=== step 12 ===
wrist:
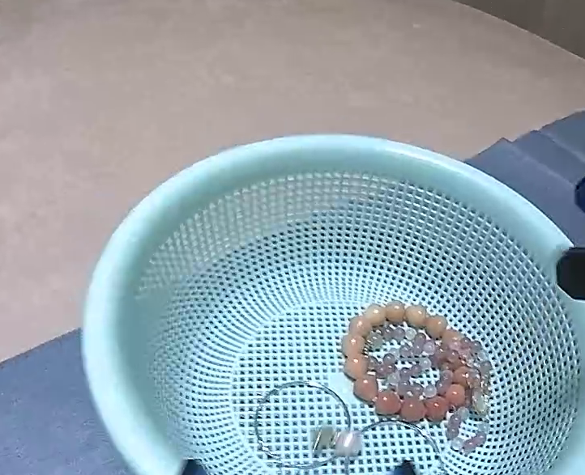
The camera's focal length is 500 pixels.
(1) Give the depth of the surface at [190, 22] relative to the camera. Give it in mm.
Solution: Approx. 583 millimetres
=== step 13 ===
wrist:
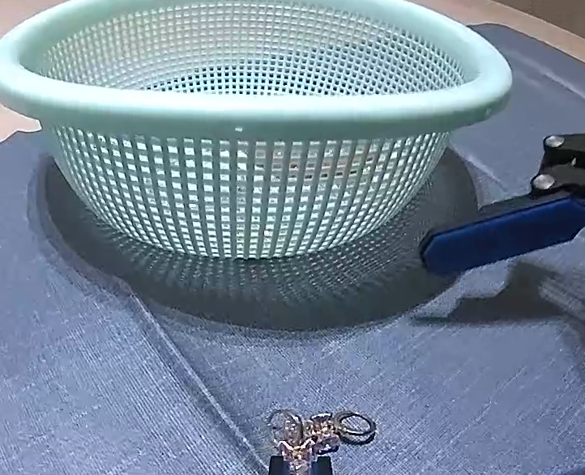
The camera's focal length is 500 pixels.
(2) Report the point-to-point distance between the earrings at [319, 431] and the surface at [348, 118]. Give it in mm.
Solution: Approx. 86 millimetres
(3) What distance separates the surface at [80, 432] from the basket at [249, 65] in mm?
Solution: Approx. 224 millimetres
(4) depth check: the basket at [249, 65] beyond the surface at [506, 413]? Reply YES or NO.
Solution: YES
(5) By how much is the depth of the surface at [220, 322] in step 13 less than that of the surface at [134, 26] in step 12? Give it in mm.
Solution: 423 millimetres
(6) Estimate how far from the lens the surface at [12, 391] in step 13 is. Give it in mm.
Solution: Approx. 134 millimetres
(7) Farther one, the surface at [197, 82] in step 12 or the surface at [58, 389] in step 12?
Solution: The surface at [197, 82] in step 12
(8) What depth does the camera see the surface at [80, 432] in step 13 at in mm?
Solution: Approx. 126 millimetres
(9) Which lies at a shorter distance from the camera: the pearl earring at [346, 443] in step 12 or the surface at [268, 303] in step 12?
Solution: The pearl earring at [346, 443] in step 12
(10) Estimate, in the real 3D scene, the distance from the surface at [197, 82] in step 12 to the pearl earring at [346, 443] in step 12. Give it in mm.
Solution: Approx. 358 millimetres
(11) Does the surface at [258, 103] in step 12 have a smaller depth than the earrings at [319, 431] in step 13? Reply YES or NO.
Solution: NO
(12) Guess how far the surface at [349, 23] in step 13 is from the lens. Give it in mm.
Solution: Approx. 261 millimetres
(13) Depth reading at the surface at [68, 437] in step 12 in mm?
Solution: Approx. 197 millimetres
